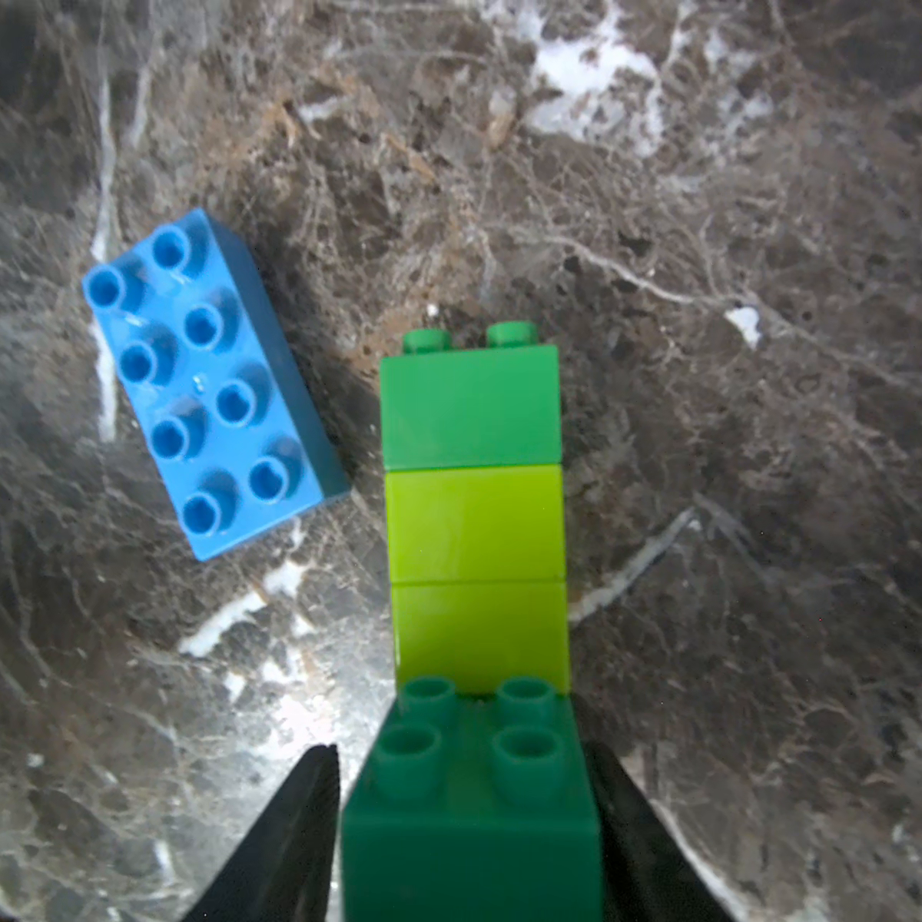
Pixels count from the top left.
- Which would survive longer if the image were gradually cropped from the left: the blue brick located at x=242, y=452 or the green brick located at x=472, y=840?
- The green brick
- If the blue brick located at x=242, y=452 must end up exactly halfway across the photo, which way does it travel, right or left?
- Right
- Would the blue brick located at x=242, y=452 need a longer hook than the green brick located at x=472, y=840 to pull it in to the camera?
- Yes
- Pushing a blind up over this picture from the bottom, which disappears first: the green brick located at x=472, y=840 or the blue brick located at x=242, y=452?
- The green brick
